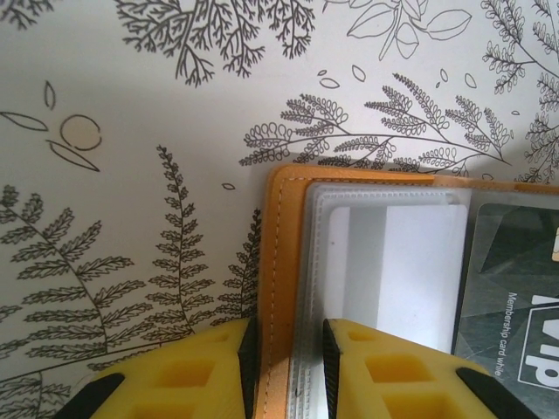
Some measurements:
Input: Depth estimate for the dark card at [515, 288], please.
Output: It's 11.0 cm away.
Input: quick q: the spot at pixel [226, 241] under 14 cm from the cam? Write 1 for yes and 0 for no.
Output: 1
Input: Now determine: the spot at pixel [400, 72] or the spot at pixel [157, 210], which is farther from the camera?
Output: The spot at pixel [400, 72] sits farther back.
